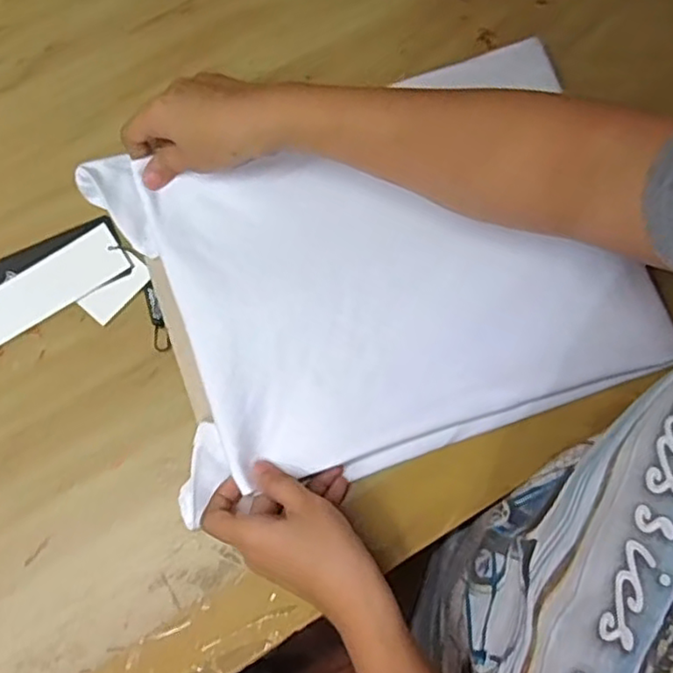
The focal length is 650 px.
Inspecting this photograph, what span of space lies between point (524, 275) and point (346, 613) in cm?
24.2

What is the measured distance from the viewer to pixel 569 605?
253 mm

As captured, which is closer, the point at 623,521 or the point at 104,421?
the point at 623,521

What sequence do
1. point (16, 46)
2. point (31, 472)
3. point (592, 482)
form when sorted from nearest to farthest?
point (592, 482), point (31, 472), point (16, 46)

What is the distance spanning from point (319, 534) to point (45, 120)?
1.193 ft

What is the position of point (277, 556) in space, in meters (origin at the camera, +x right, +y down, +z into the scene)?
(-0.032, 0.121, 0.348)

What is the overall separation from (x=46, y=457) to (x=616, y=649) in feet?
1.145

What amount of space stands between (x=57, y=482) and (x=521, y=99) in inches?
14.23

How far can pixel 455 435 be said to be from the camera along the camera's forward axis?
42.2cm

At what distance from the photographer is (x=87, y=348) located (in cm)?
43.8

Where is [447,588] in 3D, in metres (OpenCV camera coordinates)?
(0.075, 0.172, 0.436)

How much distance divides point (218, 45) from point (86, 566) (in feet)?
1.280

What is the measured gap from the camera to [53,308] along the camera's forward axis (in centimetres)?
44.2

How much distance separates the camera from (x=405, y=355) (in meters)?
0.430

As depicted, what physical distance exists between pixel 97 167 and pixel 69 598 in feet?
0.951

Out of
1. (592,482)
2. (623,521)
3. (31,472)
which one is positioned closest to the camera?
(623,521)

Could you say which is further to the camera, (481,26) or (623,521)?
(481,26)

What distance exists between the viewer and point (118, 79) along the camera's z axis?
1.626 feet

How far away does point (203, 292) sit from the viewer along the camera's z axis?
1.409 feet

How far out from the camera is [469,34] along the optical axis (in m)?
0.527

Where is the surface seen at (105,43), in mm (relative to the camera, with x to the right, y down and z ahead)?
(-174, -219, 503)

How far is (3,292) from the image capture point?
1.457ft

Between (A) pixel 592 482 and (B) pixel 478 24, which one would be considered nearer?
(A) pixel 592 482
